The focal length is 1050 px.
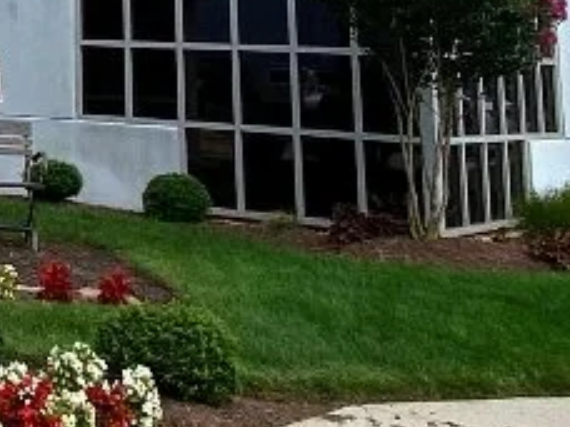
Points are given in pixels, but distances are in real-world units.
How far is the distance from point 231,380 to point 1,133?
5800mm

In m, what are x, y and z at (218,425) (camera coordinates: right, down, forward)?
(-0.38, 1.13, 5.87)

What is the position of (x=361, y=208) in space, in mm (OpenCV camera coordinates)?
(751, -72, 12903)

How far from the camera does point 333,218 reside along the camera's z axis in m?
12.7

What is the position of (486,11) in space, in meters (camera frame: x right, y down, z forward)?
(1.83, -2.01, 11.38)

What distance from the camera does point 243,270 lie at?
9650mm

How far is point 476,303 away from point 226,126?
501cm

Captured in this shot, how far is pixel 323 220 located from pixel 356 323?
496 cm

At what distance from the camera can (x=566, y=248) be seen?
38.2 ft

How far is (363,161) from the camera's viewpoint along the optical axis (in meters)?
12.9

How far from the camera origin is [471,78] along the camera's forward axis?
1185 centimetres

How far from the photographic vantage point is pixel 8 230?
34.3ft

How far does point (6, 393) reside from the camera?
16.0ft

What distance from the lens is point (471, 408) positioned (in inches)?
270

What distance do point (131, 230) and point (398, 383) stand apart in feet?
16.9

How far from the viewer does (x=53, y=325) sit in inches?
277
